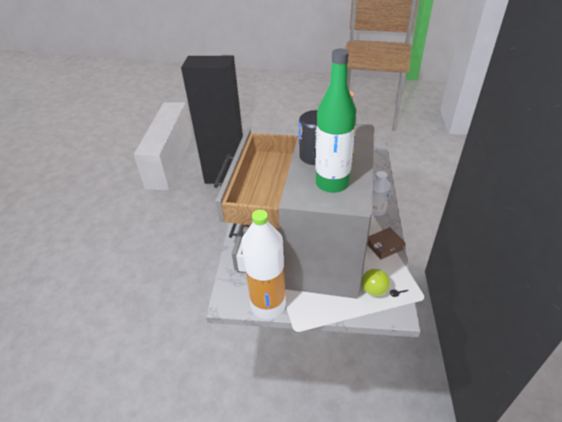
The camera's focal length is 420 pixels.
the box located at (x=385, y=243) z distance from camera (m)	1.161
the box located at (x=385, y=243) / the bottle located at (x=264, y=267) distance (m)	0.418
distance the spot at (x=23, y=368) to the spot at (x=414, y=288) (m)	1.645
